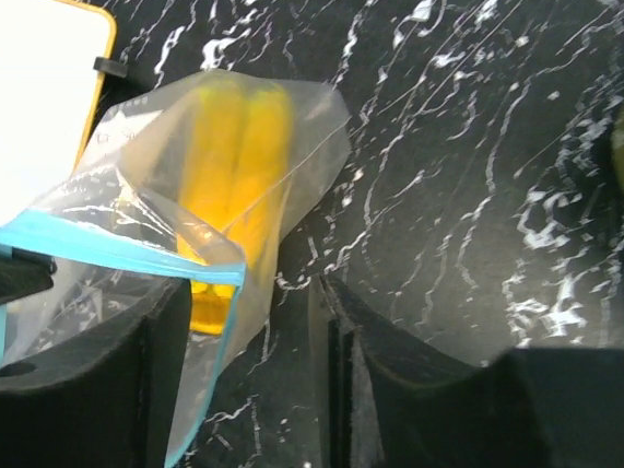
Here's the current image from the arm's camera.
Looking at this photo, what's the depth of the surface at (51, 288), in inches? 7.3 in
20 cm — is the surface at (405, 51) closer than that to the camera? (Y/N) N
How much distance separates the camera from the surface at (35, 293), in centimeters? 17.6 cm
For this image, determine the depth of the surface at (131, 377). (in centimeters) 8.8 cm
